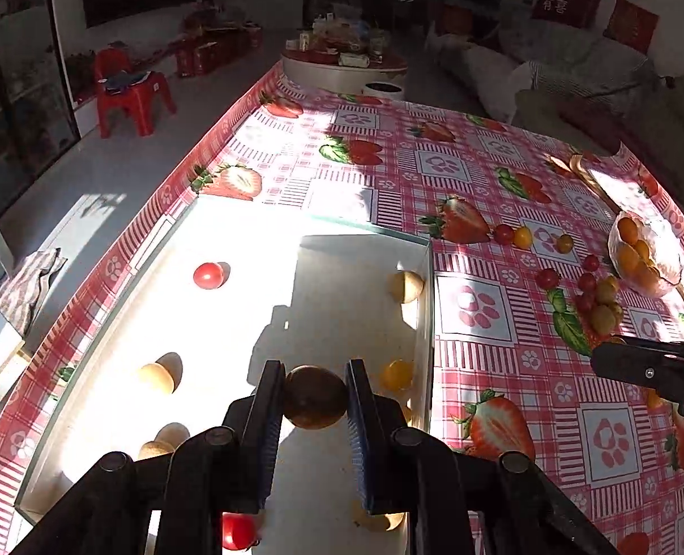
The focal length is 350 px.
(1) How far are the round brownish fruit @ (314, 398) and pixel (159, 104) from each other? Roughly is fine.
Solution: Around 96 inches
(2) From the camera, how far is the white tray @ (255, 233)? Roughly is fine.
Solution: Around 11 inches
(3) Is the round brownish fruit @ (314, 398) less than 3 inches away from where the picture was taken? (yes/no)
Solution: No
